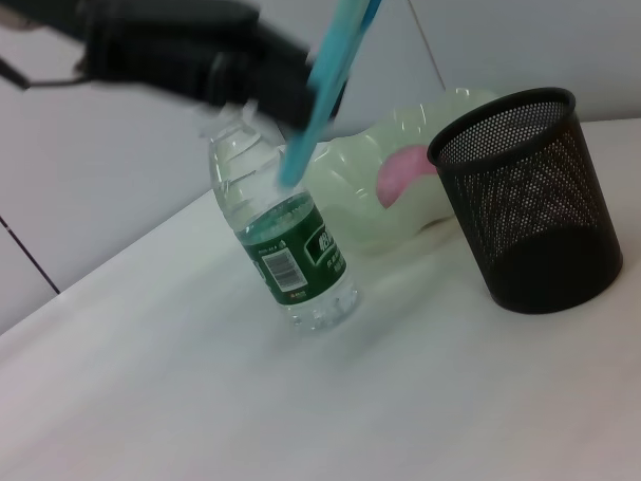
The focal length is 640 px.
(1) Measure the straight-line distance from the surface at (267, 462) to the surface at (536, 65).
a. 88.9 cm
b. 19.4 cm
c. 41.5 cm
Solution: c. 41.5 cm
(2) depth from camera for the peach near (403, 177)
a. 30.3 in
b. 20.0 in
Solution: b. 20.0 in
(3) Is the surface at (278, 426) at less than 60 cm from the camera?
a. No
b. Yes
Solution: b. Yes
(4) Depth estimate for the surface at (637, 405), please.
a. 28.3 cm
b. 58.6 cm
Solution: a. 28.3 cm
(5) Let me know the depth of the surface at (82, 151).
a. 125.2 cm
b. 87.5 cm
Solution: b. 87.5 cm
